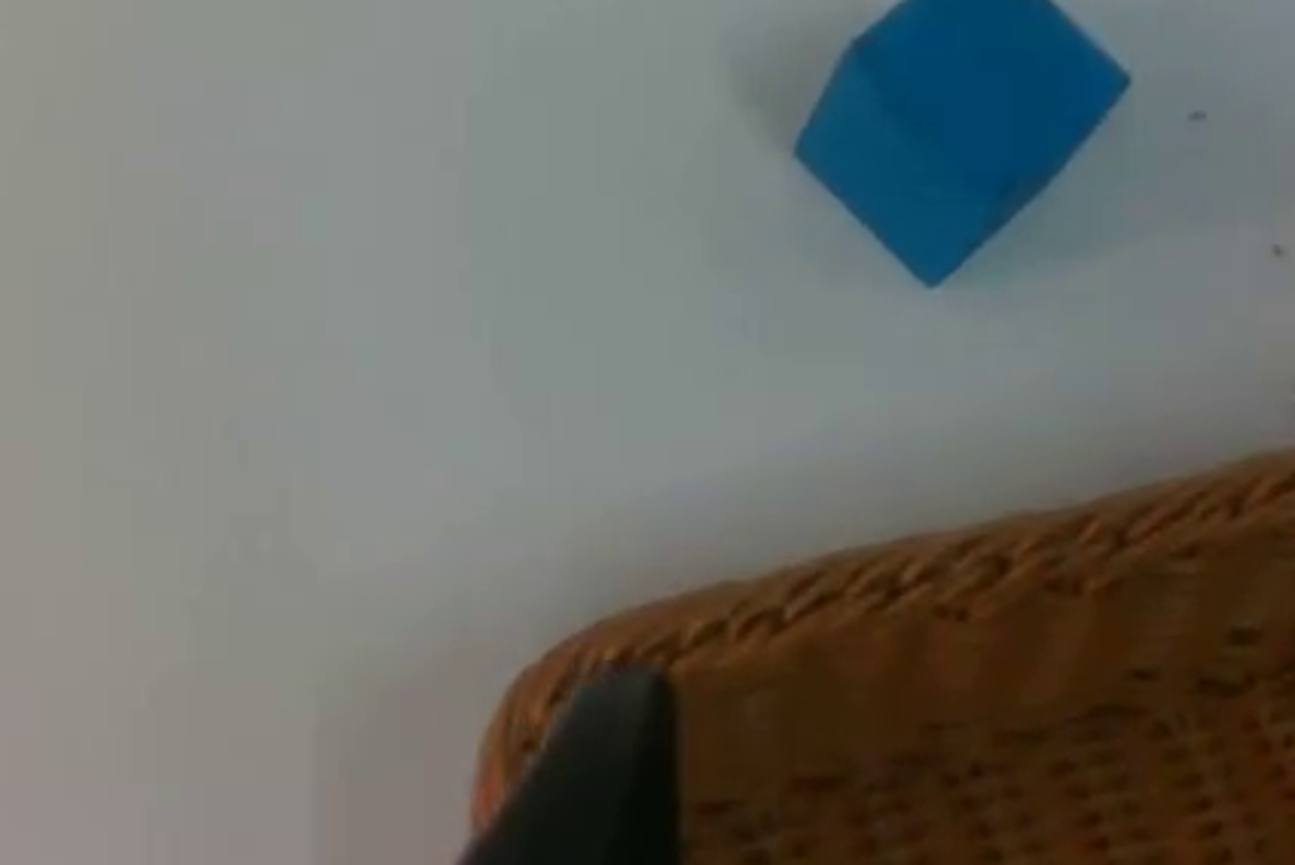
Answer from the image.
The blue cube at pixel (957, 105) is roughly 67 mm across.
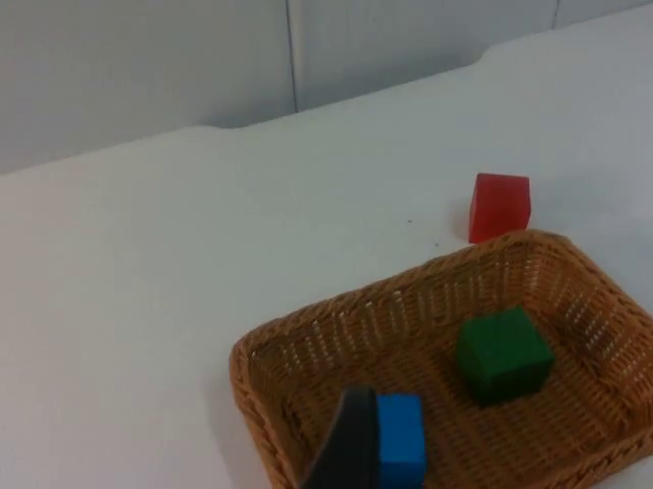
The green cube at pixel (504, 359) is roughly 66 mm across.
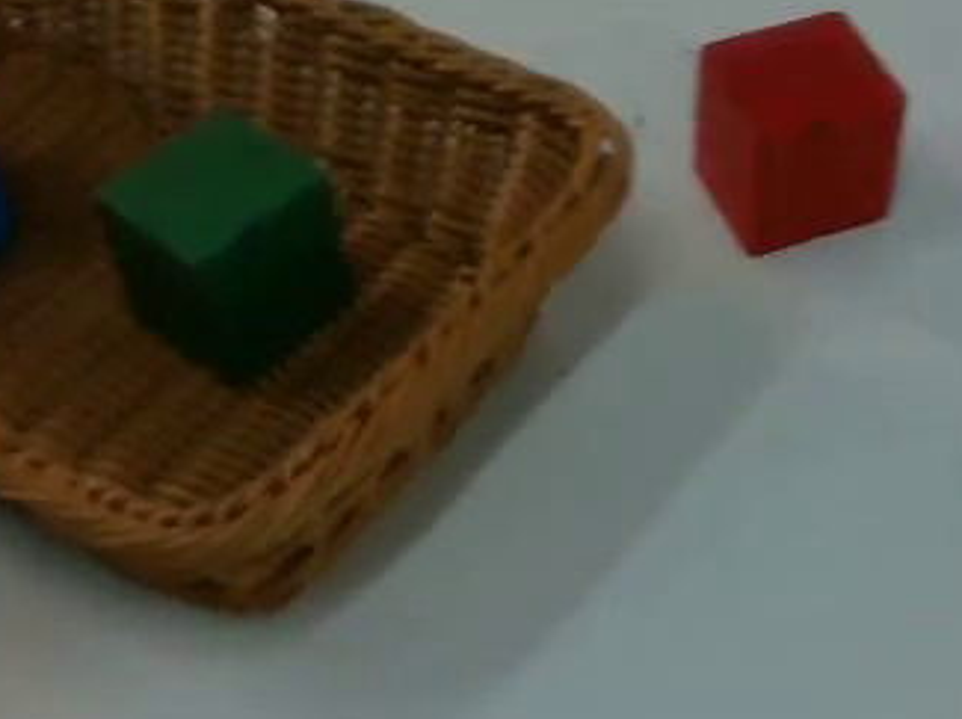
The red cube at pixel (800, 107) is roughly 70 mm across.
